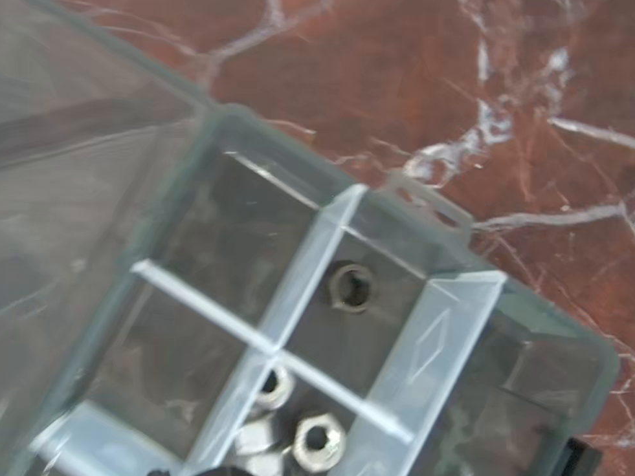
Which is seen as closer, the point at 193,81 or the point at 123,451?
the point at 123,451

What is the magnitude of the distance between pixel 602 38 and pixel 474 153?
9.9 centimetres

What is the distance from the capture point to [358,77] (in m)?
0.25

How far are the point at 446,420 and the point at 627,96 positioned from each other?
0.20 m

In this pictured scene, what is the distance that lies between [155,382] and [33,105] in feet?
0.49

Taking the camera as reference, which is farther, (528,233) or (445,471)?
(528,233)

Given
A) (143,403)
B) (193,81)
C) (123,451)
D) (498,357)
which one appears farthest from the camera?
(498,357)

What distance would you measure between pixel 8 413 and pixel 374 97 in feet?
0.81

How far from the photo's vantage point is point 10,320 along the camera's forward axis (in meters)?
0.19

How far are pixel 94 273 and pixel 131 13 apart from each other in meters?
0.13

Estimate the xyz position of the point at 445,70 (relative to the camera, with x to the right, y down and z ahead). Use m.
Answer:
(0.067, -0.086, 0.264)

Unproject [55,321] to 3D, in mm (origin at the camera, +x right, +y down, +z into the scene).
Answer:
(-133, 40, 200)

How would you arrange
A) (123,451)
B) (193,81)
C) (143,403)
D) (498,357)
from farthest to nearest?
(498,357), (193,81), (143,403), (123,451)

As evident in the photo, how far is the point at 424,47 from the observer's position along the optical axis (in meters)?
0.26

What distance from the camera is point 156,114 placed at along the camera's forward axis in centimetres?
22.1

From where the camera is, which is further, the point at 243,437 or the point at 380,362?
the point at 380,362

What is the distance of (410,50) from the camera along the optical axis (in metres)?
0.26

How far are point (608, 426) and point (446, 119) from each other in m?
0.17

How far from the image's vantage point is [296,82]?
24.2cm

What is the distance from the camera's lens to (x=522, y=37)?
277 mm

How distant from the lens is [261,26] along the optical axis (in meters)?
0.24

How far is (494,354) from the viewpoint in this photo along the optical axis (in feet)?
0.84

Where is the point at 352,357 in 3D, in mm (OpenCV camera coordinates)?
(15, 58, 237)
